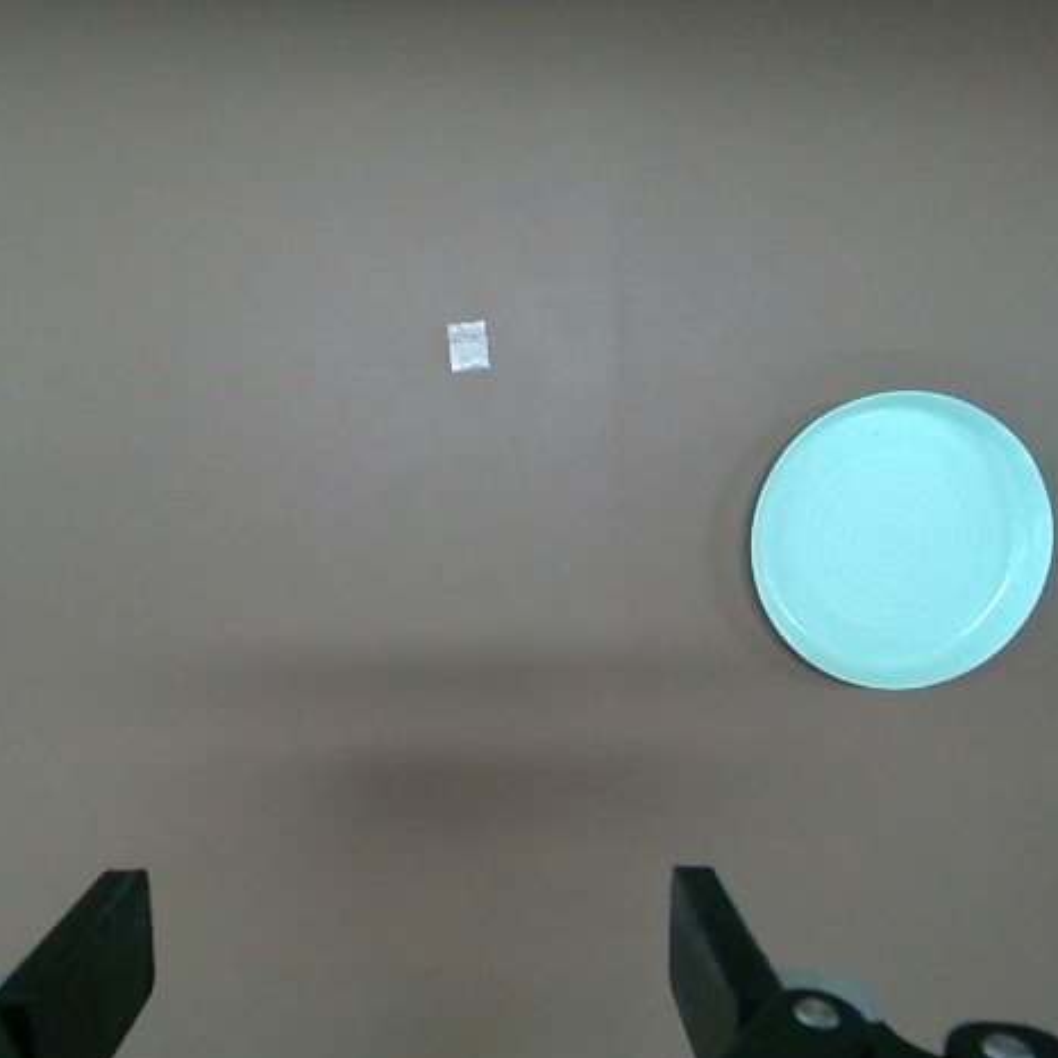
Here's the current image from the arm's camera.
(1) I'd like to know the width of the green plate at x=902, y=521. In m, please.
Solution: About 0.184 m
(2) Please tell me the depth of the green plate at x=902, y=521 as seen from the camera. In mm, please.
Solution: About 544 mm
